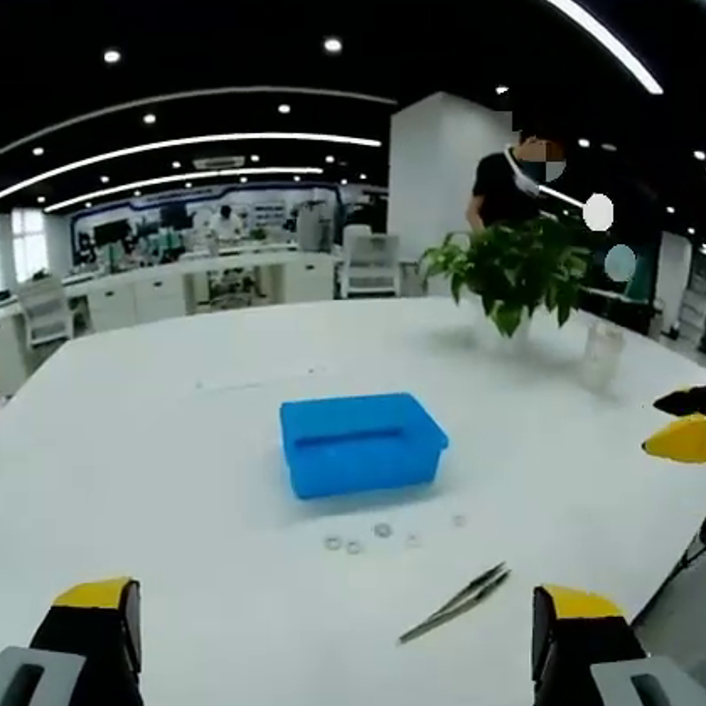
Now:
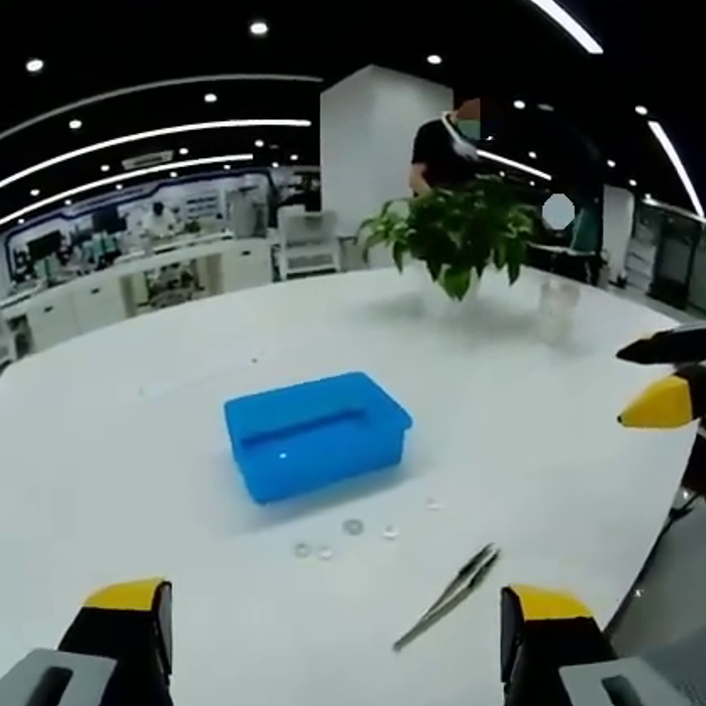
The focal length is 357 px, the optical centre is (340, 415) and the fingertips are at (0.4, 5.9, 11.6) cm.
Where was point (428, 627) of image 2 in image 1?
[432, 628]
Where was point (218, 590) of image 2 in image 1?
[247, 573]
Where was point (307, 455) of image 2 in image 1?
[350, 462]
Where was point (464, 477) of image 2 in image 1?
[490, 500]
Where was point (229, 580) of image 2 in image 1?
[260, 565]
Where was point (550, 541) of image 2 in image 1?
[562, 569]
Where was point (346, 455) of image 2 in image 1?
[385, 466]
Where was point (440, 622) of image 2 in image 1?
[445, 625]
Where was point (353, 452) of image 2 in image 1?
[391, 464]
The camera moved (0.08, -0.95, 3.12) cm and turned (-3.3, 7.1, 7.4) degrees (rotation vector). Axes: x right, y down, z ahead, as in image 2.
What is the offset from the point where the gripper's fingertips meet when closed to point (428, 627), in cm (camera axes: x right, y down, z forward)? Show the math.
Match in image 1: (432, 628)
Lens distortion: noticeable, but triangulation still works here
Without the rotation = (432, 628) rotated by (3.3, -7.1, -7.4) degrees = (408, 586)
Disparity in y = 586 − 627 = -41 px
Pixels from centre = 586 − 415 = 171 px
Depth = (focal length × move down − pixels from centre × move ahead) ÷ disparity = (357 × (-0.95) − 171 × 3.12) ÷ (-41) = (-339.15 − 533.52) ÷ (-41) = -872.67 ÷ (-41) = 21.3 cm
Right of the camera ≈ 6.2 cm
Down from the camera ≈ 14.8 cm
From the fingertips = (right, down, depth) − fingertips = (6.2, 14.8, 21.3) − (0.4, 5.9, 11.6) = (5.8, 8.9, 9.7) cm
Between the fingers? no
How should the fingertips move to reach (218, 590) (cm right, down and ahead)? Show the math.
Match in image 1: (247, 573)
Lens distortion: too large to triangulate
Estimated depth ≈ 24.2 cm
Right of the camera ≈ -9.5 cm
Down from the camera ≈ 13.6 cm
From the fingertips = (right, down, depth) − fingertips = (-9.5, 13.6, 24.2) − (0.4, 5.9, 11.6) = (-9.9, 7.7, 12.6) cm
Between the fingers? no
